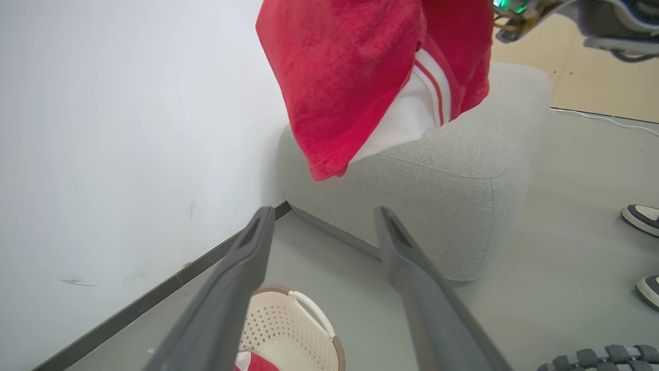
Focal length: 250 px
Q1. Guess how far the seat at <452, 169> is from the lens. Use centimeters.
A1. 41.6 cm

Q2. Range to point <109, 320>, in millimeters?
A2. 527 mm

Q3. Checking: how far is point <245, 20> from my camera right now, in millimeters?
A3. 551 mm

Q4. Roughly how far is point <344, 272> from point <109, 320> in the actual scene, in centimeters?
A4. 54.1 cm

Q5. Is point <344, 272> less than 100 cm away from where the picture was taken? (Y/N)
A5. Y

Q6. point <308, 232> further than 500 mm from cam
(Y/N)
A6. Y

